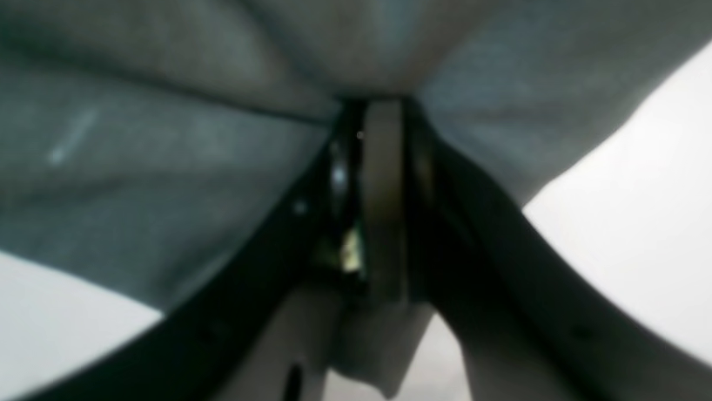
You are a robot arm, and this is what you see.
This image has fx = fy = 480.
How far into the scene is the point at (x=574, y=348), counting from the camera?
The camera is 2.2 inches from the point at (x=574, y=348).

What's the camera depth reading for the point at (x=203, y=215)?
About 4.9 inches.

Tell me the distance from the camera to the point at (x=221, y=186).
Somewhere near 4.8 inches.

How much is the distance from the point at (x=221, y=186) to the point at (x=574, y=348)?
roughly 3.6 inches

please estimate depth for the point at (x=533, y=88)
It's about 4.5 inches away.

